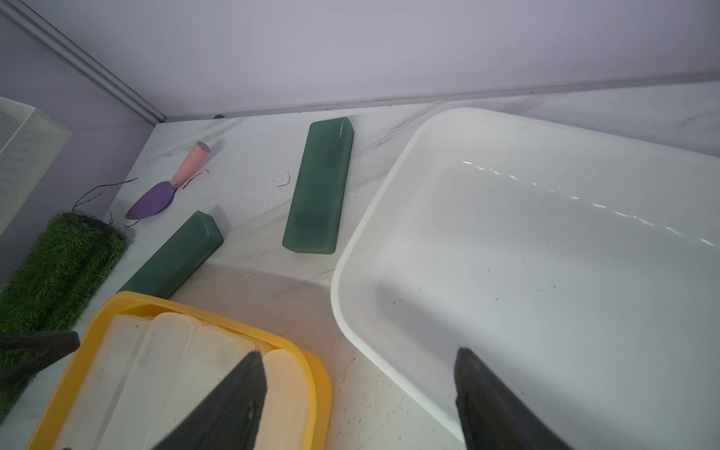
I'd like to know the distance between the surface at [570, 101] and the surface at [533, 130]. 10 cm
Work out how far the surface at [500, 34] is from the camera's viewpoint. 30 cm
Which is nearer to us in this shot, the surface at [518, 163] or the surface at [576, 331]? The surface at [576, 331]
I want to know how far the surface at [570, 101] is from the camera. 30 cm
